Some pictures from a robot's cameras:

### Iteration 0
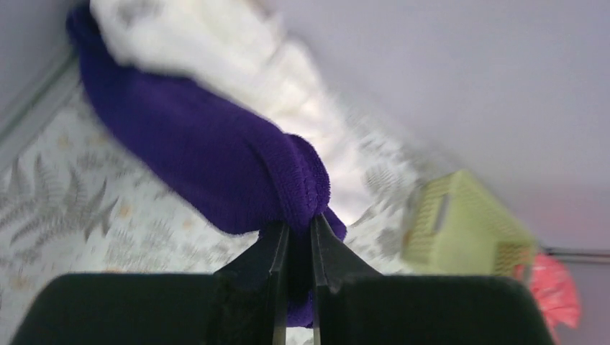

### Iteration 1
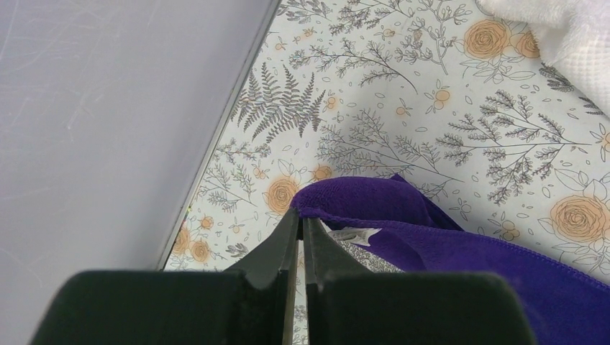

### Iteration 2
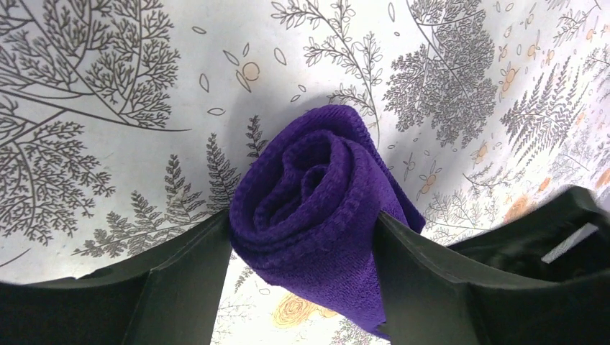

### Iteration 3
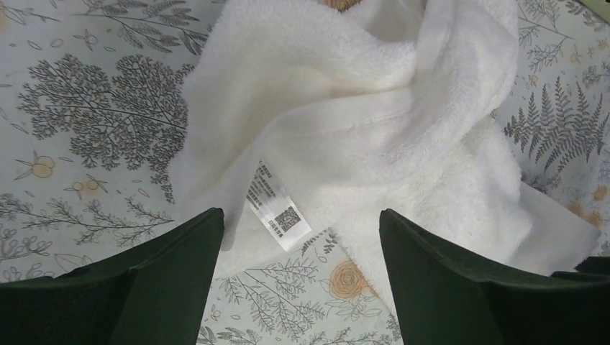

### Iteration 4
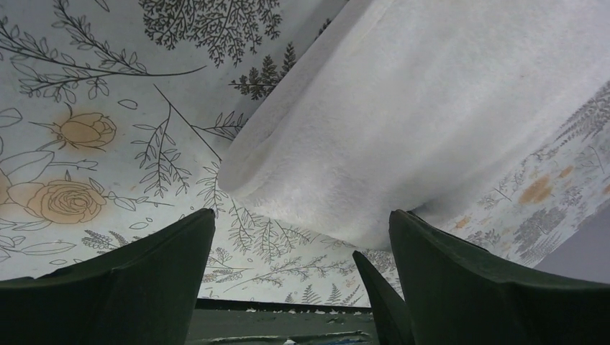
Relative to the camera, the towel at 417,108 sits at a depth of 17 centimetres.
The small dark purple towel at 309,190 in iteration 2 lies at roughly 13 centimetres from the camera.
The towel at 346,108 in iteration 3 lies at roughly 19 centimetres from the camera.
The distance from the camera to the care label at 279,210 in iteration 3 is 20 centimetres.
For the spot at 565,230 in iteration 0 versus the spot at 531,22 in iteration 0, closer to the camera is the spot at 531,22 in iteration 0.
